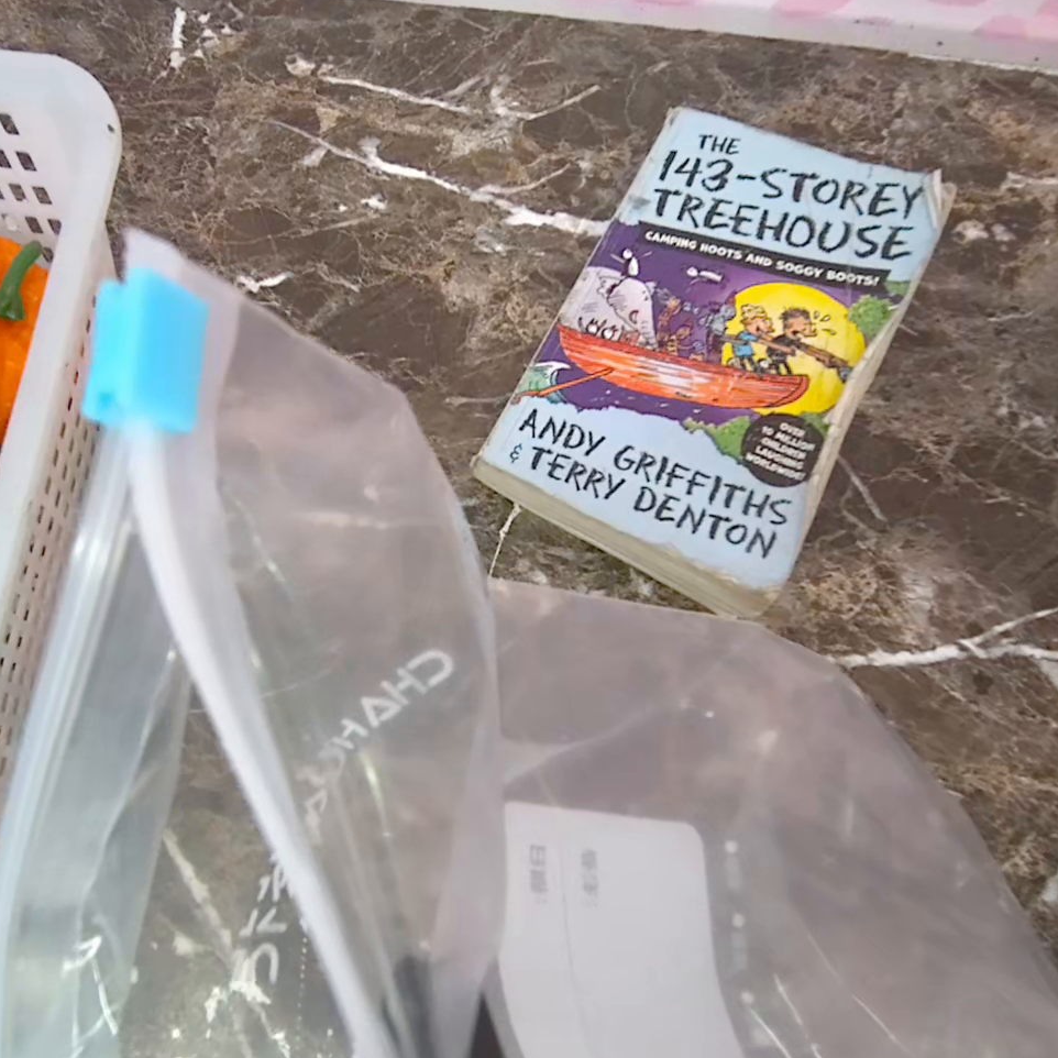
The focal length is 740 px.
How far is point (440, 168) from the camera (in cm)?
37.5
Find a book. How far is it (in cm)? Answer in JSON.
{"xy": [716, 363], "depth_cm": 31.3}
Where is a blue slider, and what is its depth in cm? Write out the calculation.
Pixel: (141, 363)
Endpoints: (95, 343), (204, 357)
Size in pixels = sqrt((204 - 95)^2 + (357 - 343)^2) = 110 px
Real size: about 1.1 cm
Depth = focal length * real size / size in pixels = 740 * 1.1 / 110 = 7.4 cm
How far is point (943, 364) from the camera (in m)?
0.338
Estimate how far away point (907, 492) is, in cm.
32.4
